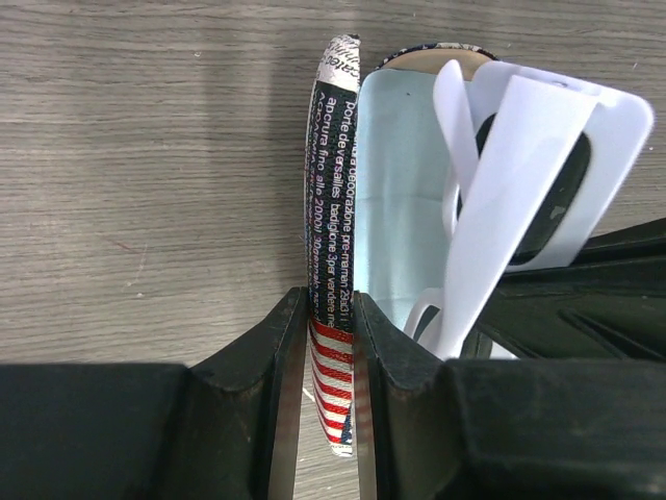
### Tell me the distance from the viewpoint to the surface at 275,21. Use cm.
15.5 centimetres.

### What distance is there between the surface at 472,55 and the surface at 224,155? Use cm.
10.2 centimetres.

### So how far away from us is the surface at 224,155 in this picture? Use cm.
16.6 centimetres.

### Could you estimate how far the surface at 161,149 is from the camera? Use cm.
15.9 centimetres.

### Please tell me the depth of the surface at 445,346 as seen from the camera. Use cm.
13.5 centimetres.

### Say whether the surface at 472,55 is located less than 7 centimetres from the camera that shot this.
No.

